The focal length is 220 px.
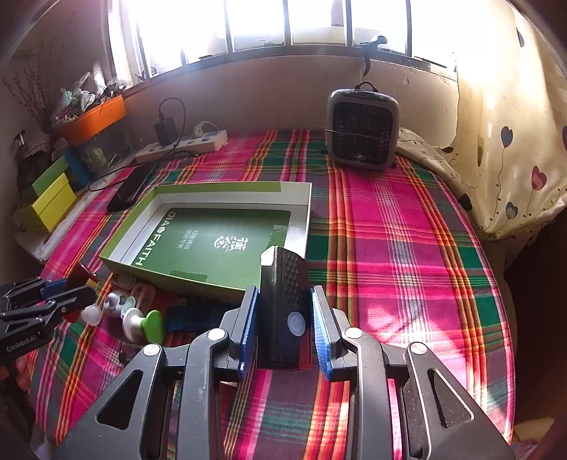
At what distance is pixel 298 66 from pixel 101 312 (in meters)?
0.572

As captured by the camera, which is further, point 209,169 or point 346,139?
point 209,169

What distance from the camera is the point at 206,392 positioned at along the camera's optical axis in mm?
50

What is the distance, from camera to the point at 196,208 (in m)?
0.292

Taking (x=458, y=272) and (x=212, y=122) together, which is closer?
(x=458, y=272)

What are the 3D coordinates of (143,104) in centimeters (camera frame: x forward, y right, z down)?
(46.9, -41.8, -40.1)

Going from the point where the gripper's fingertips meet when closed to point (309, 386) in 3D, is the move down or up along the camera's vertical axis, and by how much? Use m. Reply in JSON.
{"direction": "down", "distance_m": 0.078}

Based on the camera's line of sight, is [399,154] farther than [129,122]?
No

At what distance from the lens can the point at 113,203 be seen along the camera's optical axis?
32.8 centimetres

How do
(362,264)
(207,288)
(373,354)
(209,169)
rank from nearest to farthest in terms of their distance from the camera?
(373,354) → (207,288) → (362,264) → (209,169)

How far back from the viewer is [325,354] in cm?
7.3

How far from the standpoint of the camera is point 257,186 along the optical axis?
26.5 cm

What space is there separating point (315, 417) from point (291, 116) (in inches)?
21.78

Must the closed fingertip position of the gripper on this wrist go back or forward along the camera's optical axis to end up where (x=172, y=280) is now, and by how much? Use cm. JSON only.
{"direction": "forward", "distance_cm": 5.0}

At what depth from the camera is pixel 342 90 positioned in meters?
0.270

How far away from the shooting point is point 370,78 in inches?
14.16

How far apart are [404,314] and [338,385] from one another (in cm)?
8.7

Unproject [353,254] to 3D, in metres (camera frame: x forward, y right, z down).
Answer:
(0.222, 0.076, 0.018)

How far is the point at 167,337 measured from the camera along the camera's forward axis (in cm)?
16.9

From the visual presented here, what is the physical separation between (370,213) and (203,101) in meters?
0.499

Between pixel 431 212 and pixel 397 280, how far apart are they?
0.141 meters

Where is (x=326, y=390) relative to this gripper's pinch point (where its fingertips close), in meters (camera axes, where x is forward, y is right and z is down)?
(0.005, 0.033, 0.080)

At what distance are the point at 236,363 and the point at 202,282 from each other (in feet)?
0.372

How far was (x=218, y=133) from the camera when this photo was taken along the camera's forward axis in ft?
1.493

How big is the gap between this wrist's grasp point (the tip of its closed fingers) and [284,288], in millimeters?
25

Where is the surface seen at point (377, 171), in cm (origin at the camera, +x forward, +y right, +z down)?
(33.6, 16.3, -11.2)

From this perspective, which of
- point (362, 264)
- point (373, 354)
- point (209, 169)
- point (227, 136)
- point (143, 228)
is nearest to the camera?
point (373, 354)
